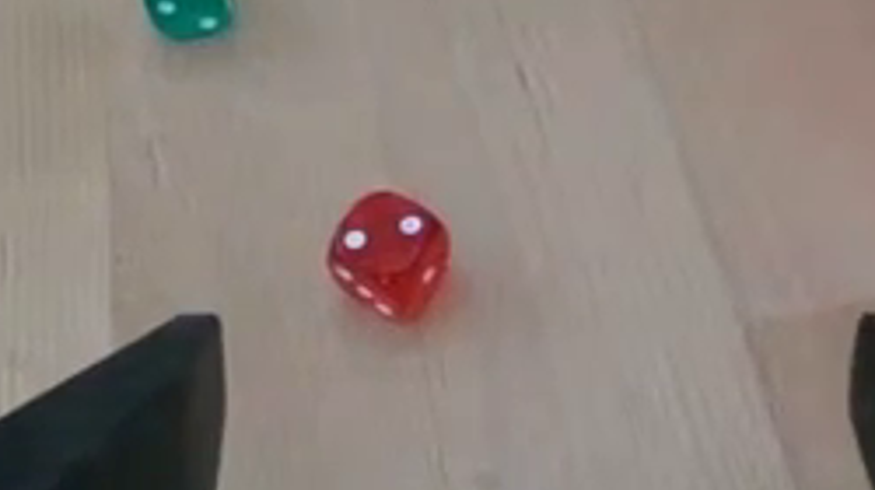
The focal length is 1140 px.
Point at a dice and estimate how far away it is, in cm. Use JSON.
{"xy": [393, 243], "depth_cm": 16.6}
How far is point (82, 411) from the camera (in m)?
0.082
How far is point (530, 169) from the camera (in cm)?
18.2
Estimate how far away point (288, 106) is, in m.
0.194
